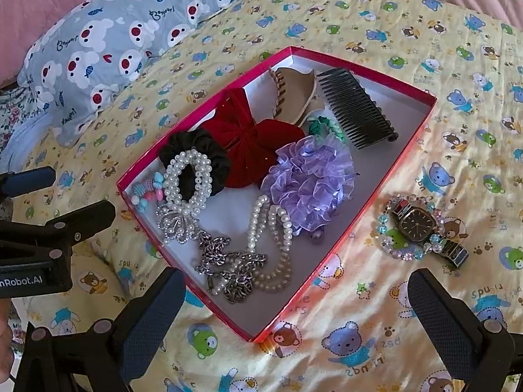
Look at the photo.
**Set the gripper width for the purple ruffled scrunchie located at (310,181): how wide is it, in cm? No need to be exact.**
about 7 cm

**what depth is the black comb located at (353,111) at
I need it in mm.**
about 277 mm

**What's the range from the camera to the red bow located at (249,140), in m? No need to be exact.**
about 0.26 m

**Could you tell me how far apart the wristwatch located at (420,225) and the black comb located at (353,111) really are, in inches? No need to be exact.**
about 6 in

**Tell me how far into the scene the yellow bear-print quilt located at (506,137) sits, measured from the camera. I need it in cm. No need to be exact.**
about 24 cm

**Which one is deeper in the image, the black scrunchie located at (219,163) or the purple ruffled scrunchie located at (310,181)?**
the black scrunchie

